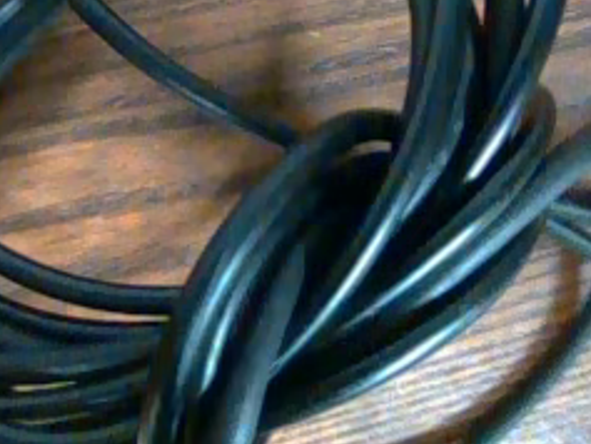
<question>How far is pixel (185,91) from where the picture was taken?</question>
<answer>4.7 inches</answer>
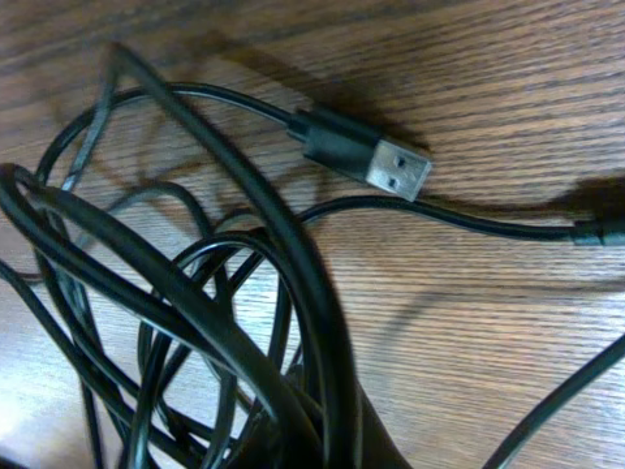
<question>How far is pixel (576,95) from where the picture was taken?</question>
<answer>3.2 inches</answer>
